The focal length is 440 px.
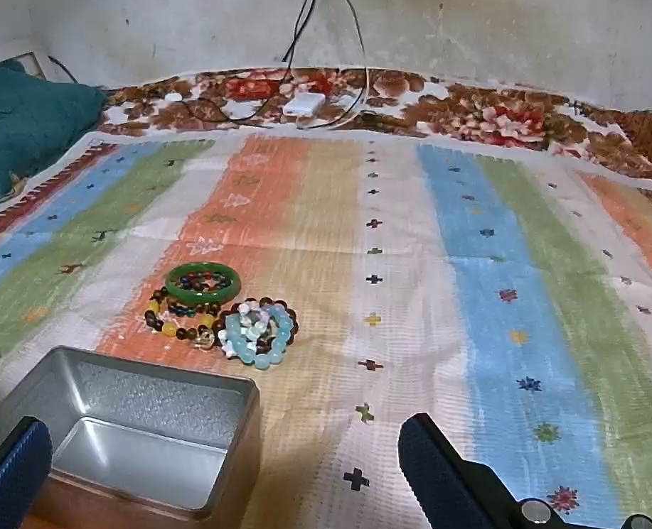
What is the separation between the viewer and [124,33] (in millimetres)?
1090

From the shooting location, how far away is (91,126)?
0.932 m

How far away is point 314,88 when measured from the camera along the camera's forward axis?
1.071m

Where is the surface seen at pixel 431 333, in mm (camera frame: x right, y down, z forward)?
(94, 58, 374)

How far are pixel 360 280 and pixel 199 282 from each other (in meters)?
0.160

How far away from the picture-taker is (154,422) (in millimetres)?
260

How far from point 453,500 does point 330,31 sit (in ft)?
3.877

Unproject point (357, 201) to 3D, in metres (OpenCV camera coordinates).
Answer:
(0.045, -0.087, 0.601)

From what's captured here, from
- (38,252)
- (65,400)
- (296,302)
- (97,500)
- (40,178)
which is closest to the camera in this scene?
(97,500)

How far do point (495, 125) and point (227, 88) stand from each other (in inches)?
26.81

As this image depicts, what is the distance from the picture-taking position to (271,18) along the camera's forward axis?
1052mm

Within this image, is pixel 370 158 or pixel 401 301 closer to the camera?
pixel 401 301

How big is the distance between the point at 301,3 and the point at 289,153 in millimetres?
568

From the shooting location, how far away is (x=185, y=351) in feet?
1.138

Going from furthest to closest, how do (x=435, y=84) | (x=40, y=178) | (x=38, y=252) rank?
(x=435, y=84) > (x=40, y=178) > (x=38, y=252)

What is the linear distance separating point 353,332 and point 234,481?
20.1 cm

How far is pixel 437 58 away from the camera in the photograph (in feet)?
3.463

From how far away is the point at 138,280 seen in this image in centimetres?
42.7

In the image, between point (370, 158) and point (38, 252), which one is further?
point (370, 158)

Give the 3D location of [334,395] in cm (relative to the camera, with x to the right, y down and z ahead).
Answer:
(0.8, 9.5, 30.9)

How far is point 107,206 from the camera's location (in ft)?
1.934

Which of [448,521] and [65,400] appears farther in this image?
[65,400]

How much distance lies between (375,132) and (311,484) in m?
0.760
